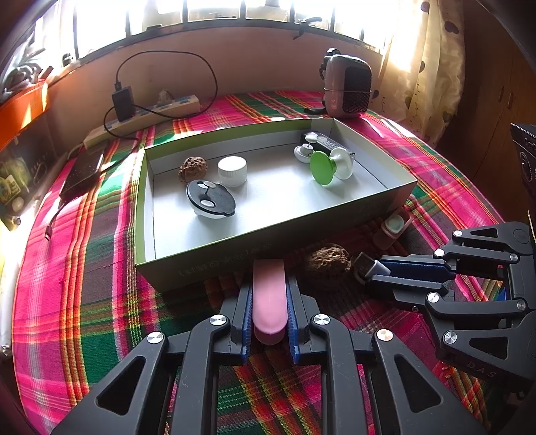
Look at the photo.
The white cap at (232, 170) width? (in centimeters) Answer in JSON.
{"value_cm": 2.6}
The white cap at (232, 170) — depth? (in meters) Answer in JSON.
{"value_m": 0.175}
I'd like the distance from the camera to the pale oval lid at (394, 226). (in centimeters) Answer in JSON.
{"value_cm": 13.8}
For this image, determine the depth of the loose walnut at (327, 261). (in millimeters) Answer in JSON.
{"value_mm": 114}
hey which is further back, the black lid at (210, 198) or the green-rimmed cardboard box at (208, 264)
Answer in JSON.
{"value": "black lid"}
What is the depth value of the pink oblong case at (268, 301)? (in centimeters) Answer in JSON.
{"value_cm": 9.8}
